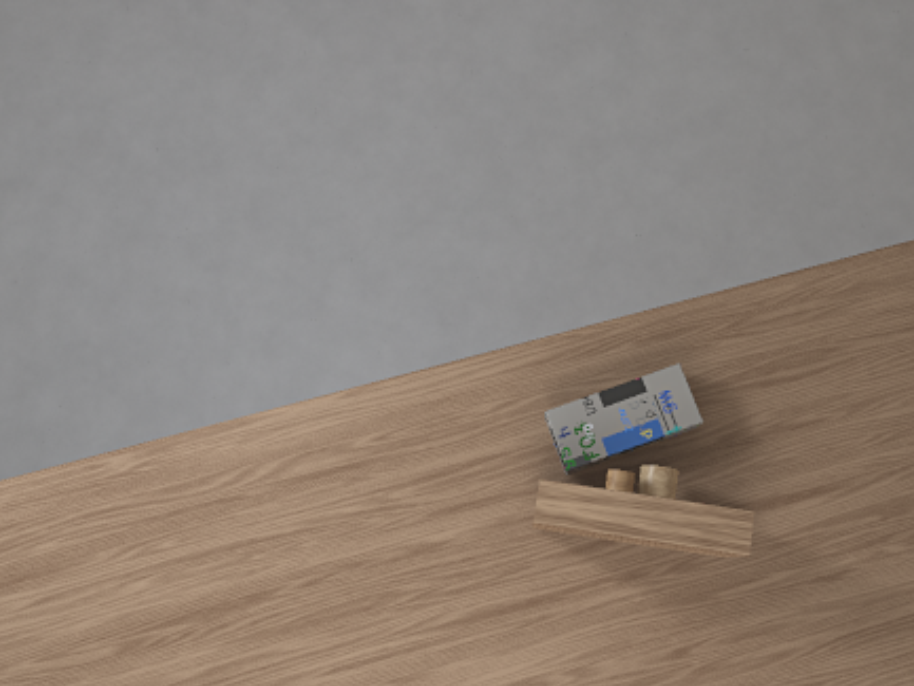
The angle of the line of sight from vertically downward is 14°.
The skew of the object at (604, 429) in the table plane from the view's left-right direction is 19°.
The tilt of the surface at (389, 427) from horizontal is 0°.
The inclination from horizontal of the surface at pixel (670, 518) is 0°.
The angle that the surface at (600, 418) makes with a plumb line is 90°.
